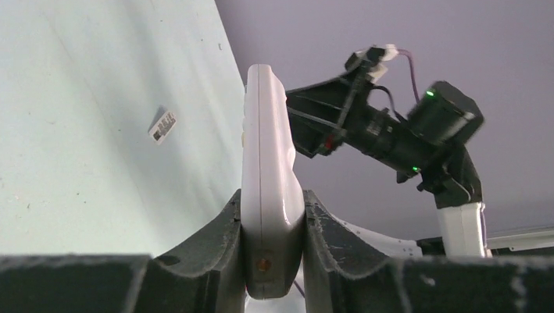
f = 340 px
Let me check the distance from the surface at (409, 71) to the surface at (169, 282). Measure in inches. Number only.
30.7

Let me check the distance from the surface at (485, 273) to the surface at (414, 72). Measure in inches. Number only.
30.6

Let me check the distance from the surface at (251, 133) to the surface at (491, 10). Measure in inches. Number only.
29.2

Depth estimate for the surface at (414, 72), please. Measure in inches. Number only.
28.8

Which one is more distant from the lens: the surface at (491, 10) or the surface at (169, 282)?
surface at (491, 10)

